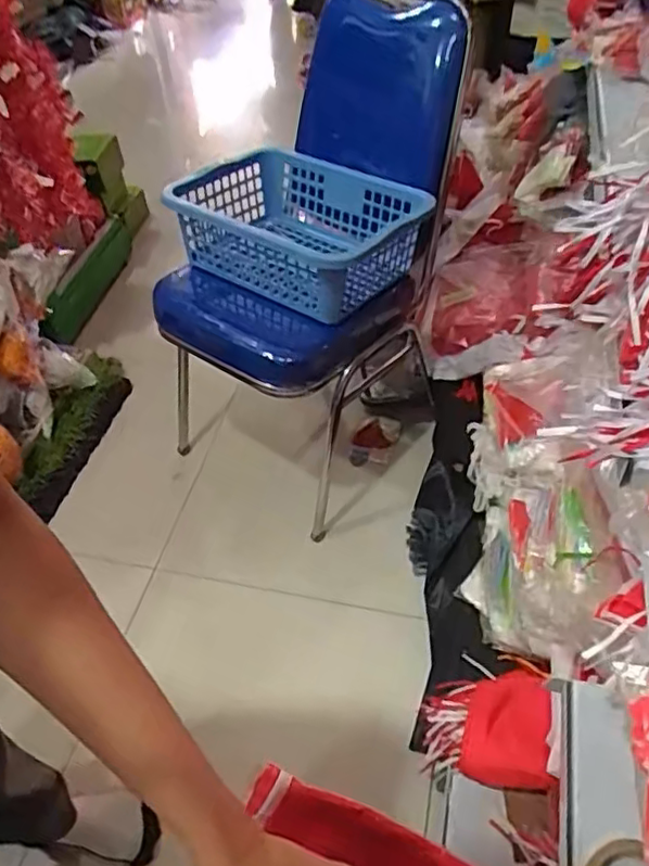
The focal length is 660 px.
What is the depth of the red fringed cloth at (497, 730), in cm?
96.2
